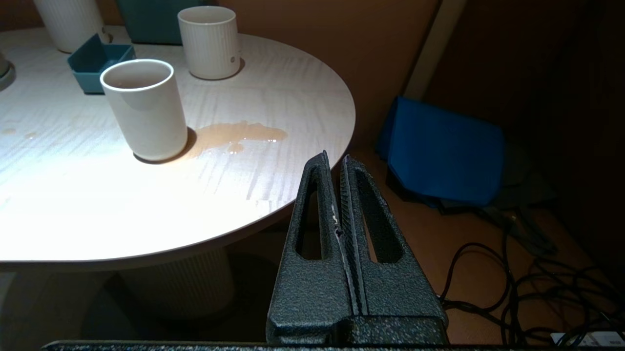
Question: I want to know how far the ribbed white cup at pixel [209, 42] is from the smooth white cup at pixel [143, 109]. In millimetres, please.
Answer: Roughly 226mm.

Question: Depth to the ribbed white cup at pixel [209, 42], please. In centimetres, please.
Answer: I'd say 49.3cm.

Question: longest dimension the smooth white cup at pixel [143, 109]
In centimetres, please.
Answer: Maybe 11.6cm.

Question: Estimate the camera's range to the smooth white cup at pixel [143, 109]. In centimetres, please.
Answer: 32.0cm.

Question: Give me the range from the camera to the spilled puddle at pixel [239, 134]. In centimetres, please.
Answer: The camera is 42.8cm from the spilled puddle at pixel [239, 134].

